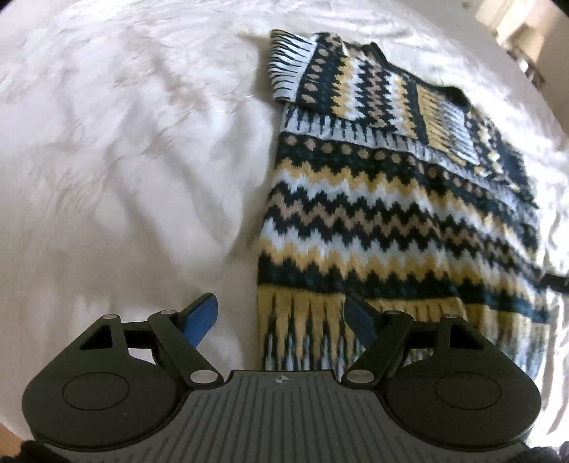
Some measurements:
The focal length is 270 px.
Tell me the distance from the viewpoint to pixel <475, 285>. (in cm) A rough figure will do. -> ~18 centimetres.
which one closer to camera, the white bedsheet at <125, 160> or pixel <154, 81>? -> The white bedsheet at <125, 160>.
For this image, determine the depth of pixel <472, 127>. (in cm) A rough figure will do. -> ~27 centimetres.
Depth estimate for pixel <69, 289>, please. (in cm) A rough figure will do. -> ~14 centimetres.
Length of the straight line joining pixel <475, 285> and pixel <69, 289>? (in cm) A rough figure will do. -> ~31 centimetres.
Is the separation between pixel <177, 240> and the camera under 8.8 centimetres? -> No.
